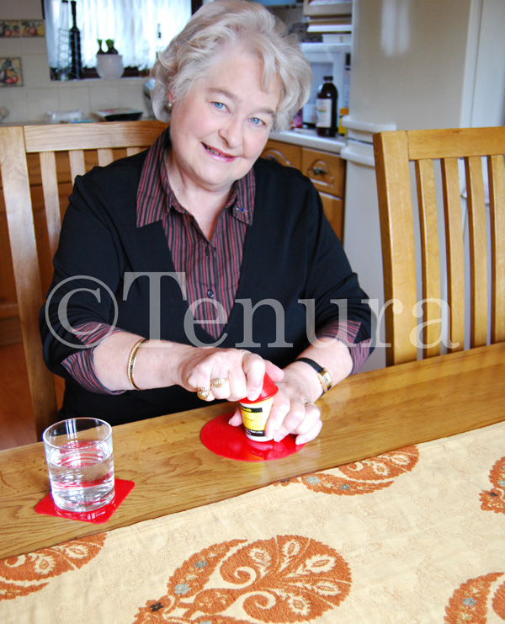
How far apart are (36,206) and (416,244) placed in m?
1.72

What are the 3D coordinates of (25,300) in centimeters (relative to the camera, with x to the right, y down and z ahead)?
(-40, -2, 113)

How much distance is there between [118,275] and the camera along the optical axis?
1.12m

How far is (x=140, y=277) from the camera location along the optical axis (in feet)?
3.67

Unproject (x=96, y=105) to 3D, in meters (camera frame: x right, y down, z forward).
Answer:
(-0.92, -1.21, 3.74)

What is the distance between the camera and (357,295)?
3.98 ft

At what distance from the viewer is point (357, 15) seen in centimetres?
234

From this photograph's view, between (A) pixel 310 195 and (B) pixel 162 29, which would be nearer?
(A) pixel 310 195

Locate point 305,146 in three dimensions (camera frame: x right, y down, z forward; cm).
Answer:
(24, -73, 281)

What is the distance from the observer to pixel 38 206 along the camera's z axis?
290 centimetres

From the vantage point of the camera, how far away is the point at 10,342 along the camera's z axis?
3145 millimetres

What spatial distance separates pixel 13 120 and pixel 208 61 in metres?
2.76

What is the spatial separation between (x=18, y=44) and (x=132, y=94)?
2.23ft

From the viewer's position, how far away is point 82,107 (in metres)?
3.69

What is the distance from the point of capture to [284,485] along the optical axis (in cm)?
74

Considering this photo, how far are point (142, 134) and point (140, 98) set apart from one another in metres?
2.80

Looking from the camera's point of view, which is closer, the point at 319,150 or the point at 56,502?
the point at 56,502

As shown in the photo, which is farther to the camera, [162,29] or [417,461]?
[162,29]

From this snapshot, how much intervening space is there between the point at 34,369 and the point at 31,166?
6.58 feet

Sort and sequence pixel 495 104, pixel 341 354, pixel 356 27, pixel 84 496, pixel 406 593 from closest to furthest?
pixel 406 593
pixel 84 496
pixel 341 354
pixel 495 104
pixel 356 27

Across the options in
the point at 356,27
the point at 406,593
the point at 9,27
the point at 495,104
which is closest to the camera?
the point at 406,593

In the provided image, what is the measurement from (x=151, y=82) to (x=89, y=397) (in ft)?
9.49

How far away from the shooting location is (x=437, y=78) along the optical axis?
2.01 metres
